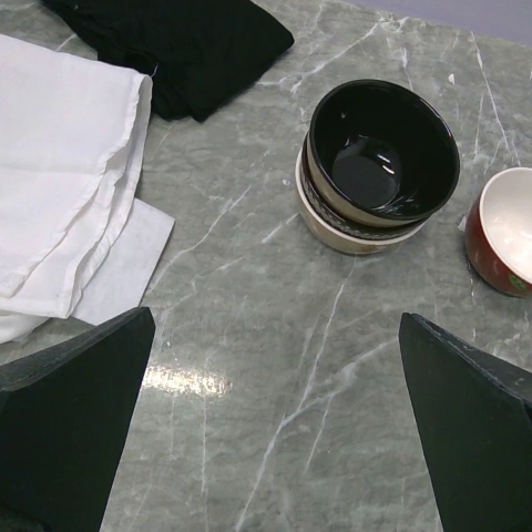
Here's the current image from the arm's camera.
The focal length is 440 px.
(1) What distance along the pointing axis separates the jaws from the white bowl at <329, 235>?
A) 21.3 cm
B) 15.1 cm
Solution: B
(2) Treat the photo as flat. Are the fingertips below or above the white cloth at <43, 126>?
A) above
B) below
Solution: B
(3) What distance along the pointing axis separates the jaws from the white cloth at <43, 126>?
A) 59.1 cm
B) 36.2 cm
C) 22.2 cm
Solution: C
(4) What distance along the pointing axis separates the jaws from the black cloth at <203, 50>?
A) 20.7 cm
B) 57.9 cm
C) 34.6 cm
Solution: C
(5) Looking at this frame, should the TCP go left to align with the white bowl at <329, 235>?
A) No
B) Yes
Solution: A
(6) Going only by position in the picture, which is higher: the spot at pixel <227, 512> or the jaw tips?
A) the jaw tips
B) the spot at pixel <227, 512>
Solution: A
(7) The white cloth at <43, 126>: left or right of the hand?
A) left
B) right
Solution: A
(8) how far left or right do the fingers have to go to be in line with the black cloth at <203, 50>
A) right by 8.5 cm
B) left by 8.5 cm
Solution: B
